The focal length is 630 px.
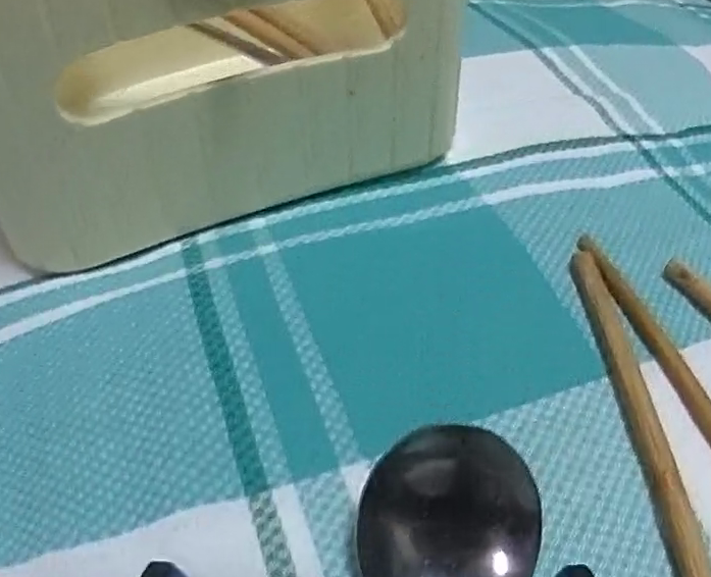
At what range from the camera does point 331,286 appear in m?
0.170

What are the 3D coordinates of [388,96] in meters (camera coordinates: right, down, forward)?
(0.010, -0.059, 0.187)

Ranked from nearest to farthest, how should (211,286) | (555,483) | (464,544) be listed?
(464,544), (555,483), (211,286)

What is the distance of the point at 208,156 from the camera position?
17.4 cm

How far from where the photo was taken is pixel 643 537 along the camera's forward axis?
0.117 metres

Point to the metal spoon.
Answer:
(445, 555)

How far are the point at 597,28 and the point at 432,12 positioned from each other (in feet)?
0.641

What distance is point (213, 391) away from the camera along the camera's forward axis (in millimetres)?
147

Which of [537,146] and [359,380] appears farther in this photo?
[537,146]

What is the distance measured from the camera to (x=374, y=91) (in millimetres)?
183

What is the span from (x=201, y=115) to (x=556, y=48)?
20.3 cm

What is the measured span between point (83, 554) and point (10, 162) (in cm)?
10.5

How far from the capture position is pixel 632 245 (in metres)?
0.185

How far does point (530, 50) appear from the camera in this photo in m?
0.286

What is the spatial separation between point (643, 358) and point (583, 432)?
32 millimetres

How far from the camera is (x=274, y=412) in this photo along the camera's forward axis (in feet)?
0.467

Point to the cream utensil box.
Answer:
(208,43)

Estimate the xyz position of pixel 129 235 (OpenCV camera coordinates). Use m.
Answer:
(-0.067, -0.017, 0.180)

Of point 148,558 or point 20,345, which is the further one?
point 20,345
